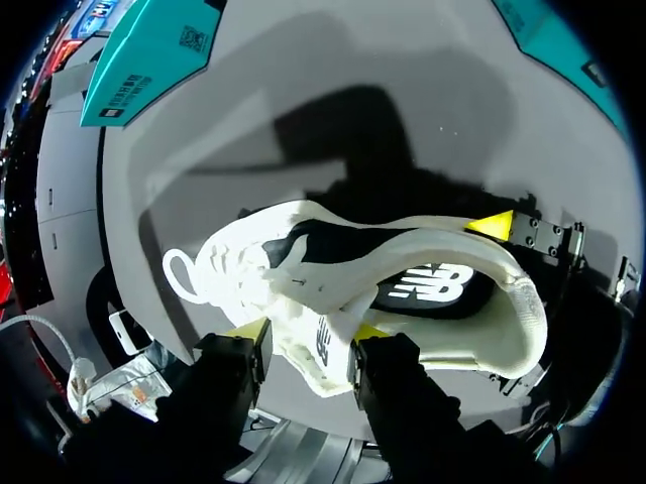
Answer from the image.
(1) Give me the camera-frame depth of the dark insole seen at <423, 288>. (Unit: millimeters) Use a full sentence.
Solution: The dark insole seen at <423, 288> sits 132 mm from the camera.
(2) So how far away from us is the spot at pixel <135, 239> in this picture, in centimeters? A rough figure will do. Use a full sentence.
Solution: The distance between the lens and the spot at pixel <135, 239> is 37 cm.
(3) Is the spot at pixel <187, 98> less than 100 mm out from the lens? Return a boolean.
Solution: False
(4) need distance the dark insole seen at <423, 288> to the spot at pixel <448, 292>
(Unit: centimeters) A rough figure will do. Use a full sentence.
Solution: The straight-line distance between the dark insole seen at <423, 288> and the spot at pixel <448, 292> is 2 cm.
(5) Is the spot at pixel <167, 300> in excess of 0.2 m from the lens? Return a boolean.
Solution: True
